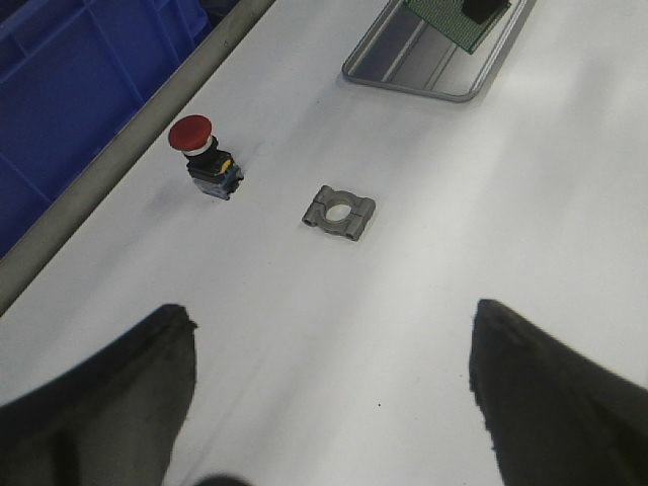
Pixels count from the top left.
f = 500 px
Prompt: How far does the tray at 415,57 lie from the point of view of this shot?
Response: 51.6 centimeters

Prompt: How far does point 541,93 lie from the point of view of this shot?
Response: 45.4 centimeters

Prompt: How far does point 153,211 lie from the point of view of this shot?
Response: 47.3 centimeters

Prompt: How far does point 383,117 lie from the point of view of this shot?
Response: 48.1 centimeters

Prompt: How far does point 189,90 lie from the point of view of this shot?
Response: 55.8 centimeters

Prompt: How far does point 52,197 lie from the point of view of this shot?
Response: 46.6 centimeters

